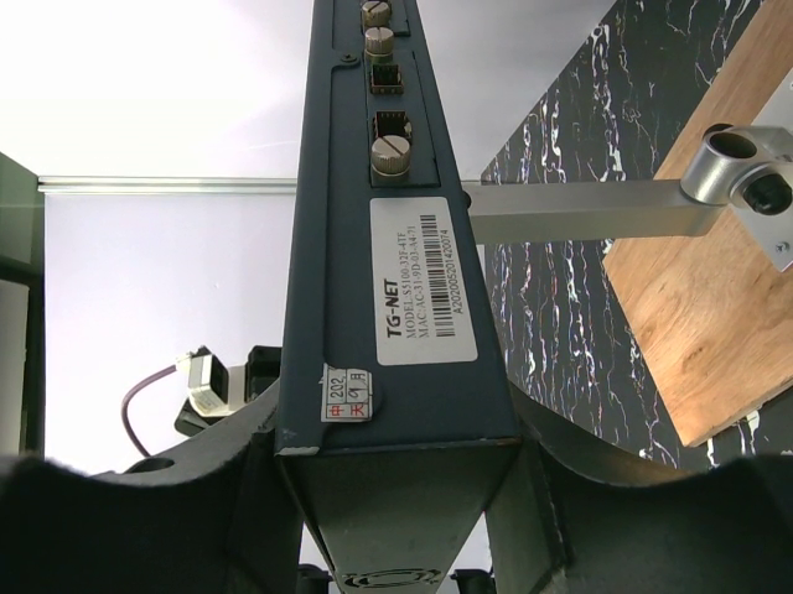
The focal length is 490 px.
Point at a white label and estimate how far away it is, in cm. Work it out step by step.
Position in the image: (423, 314)
Opposite edges: (373, 282), (462, 278)
Span in the image = √((462 − 373)² + (282 − 278)²) = 89 px
Actual span ≈ 2.0 cm
Depth = focal length × actual span ÷ span in the image = 490 × 2.0 ÷ 89 = 11.0 cm
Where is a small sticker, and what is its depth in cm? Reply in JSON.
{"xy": [345, 386], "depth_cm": 8.9}
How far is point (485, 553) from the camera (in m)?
1.06
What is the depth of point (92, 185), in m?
1.04
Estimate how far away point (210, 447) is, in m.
0.08
